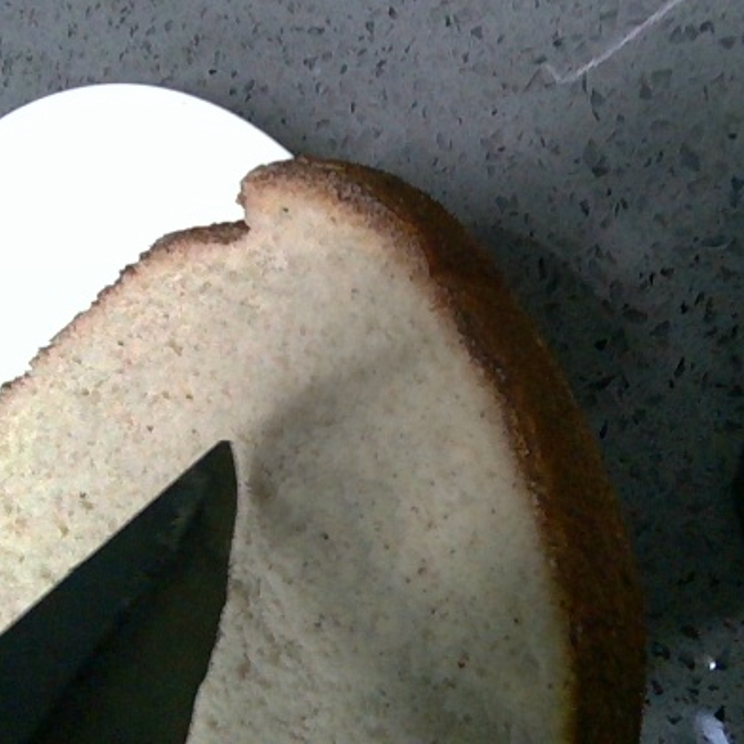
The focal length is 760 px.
Operator: How far back from the lens is the bread seen at (357, 481), in centimetres? A rough figure will do.
Robot: It's roughly 9 cm from the lens.
Operator: Is the tool tip left of the bread seen at (357, 481)?
Robot: No
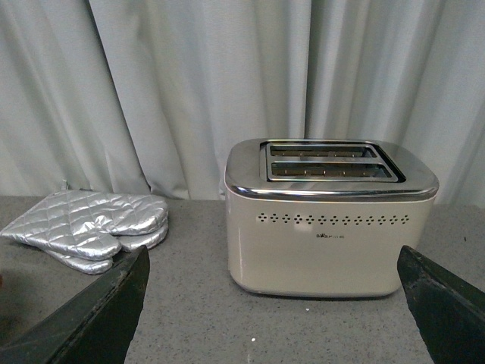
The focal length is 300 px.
Operator: How far back from the lens is the toaster, in centimetres? A rough figure will do.
Robot: It's roughly 34 cm from the lens.
Operator: Is the tool tip left of the toaster?
Robot: Yes
